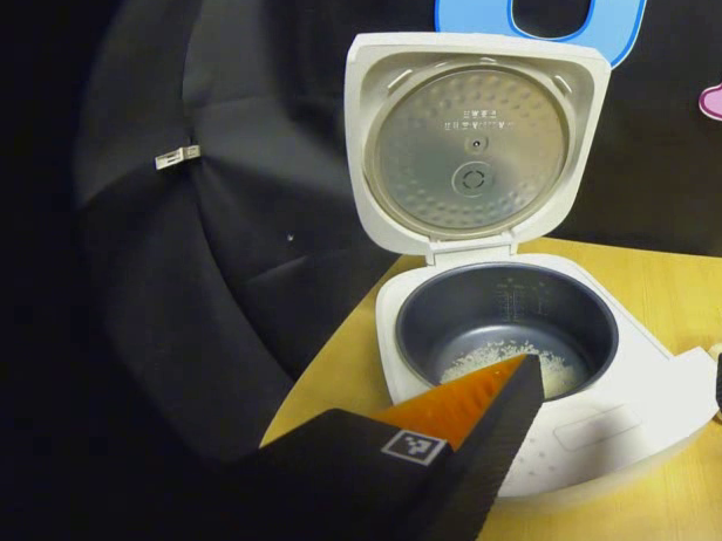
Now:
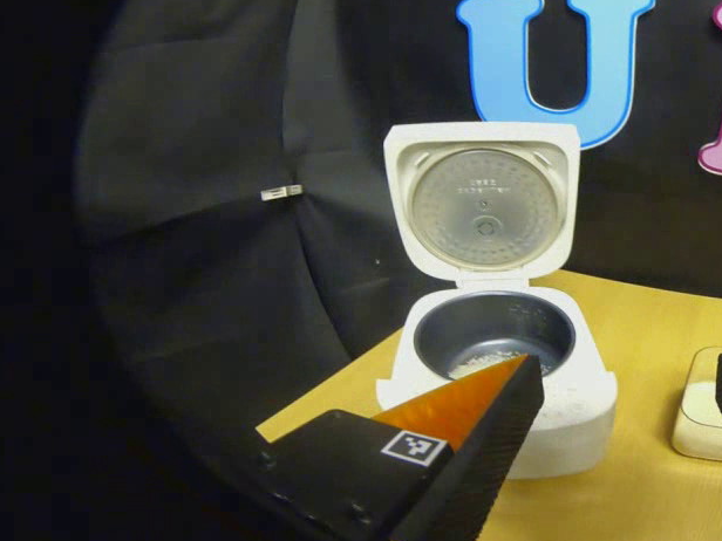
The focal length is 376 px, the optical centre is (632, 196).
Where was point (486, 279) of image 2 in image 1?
[465, 248]
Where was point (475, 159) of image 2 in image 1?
[475, 81]
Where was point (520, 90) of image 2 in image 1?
[501, 13]
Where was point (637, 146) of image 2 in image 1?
[631, 86]
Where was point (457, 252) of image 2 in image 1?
[429, 214]
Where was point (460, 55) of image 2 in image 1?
out of view
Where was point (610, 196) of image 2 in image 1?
hidden
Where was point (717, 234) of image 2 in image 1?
[700, 187]
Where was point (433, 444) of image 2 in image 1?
on the gripper
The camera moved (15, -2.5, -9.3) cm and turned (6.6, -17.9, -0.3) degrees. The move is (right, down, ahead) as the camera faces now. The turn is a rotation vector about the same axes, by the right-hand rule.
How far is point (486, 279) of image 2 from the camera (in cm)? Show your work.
Match in image 1: (465, 248)
Lens distortion: too large to triangulate
Depth: about 48.5 cm
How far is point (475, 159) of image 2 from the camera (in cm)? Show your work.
Match in image 1: (475, 81)
Lens distortion: too large to triangulate
Depth: about 40.6 cm
